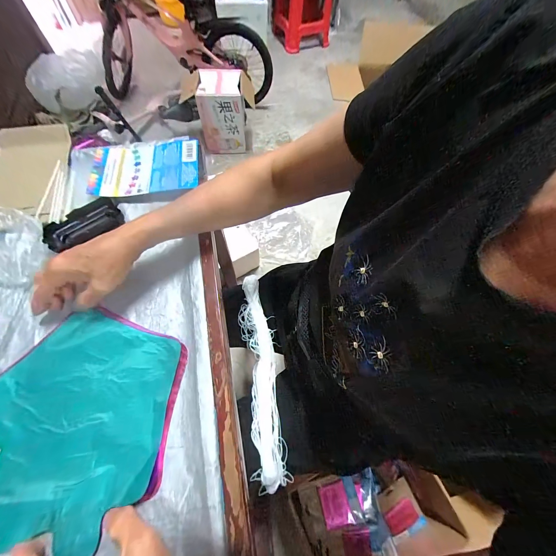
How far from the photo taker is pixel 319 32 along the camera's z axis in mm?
2015

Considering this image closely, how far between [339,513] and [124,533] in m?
0.617

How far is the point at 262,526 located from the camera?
0.595 meters

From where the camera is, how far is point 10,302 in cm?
34.5

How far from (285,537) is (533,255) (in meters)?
0.789

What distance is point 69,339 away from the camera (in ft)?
1.096

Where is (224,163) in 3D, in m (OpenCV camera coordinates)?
(-0.310, -0.666, 1.432)

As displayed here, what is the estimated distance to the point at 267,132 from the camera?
1.587 metres

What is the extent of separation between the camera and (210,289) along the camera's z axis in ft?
1.192

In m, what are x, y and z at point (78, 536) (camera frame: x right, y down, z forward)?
(-0.200, 0.260, 0.248)

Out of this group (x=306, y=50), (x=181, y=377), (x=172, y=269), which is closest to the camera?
(x=181, y=377)

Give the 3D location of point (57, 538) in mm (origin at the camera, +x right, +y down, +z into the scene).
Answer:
(-221, 261, 248)

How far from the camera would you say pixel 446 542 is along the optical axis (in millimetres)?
647

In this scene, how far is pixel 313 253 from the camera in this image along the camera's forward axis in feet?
4.013

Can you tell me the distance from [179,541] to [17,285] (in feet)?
1.279

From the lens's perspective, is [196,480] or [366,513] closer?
[196,480]

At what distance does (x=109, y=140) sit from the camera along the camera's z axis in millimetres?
1387

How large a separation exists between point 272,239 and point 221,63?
105.1cm

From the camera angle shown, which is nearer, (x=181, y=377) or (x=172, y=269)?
(x=181, y=377)

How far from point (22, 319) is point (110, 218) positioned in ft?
0.608

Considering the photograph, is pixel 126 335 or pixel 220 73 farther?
pixel 220 73

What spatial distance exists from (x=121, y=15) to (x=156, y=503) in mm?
1896

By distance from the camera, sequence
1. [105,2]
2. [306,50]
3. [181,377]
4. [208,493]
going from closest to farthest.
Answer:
[208,493], [181,377], [105,2], [306,50]
